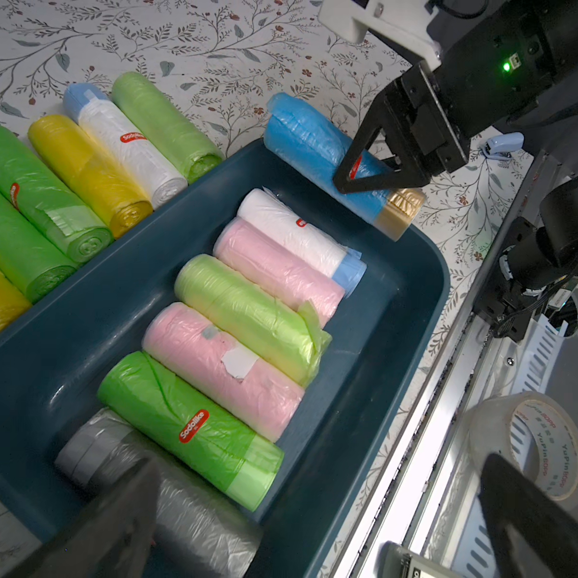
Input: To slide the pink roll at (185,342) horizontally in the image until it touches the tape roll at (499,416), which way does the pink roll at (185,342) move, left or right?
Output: right
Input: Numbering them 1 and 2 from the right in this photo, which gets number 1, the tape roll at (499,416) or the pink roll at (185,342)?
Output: the tape roll
